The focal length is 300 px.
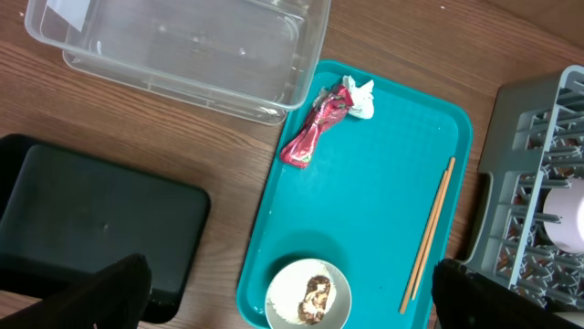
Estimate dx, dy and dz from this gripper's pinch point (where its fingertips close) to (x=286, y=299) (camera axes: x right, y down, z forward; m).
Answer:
(-0.007, 0.159, 0.332)

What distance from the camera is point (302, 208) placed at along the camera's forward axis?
45.4 centimetres

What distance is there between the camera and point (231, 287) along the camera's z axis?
17.11 inches

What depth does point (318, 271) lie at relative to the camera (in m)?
0.434

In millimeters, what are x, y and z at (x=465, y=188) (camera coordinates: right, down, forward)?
(295, 39, 502)

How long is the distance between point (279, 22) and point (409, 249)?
41.5 centimetres

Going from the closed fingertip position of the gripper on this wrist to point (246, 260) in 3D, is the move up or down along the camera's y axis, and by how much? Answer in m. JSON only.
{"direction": "down", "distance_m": 0.103}

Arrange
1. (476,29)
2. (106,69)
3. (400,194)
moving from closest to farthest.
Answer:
(106,69) < (400,194) < (476,29)

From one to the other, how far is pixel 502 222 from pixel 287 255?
323 mm

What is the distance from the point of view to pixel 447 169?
1.617ft

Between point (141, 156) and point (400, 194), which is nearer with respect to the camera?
point (141, 156)

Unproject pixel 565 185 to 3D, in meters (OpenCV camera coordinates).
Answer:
(0.409, 0.030, 0.440)

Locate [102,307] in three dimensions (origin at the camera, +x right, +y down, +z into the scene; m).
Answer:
(-0.047, 0.035, 0.072)

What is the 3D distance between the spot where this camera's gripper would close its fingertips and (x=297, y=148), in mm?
338

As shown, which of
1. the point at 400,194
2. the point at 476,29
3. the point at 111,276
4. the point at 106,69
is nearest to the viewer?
the point at 111,276

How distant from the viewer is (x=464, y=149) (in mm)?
489

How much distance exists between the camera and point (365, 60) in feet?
1.581

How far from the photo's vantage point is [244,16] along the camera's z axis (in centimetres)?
45.2

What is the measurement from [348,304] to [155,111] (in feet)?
1.290

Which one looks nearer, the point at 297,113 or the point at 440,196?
the point at 297,113

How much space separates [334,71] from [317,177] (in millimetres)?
168

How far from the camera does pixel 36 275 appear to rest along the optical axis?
39.3 centimetres

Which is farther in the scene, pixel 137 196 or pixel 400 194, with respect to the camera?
pixel 400 194

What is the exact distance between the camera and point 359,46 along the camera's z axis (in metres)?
0.481

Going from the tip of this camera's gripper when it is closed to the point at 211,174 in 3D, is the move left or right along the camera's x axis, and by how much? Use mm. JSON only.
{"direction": "left", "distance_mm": 119}

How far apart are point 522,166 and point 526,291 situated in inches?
8.83

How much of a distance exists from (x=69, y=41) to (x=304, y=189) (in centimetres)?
37.8
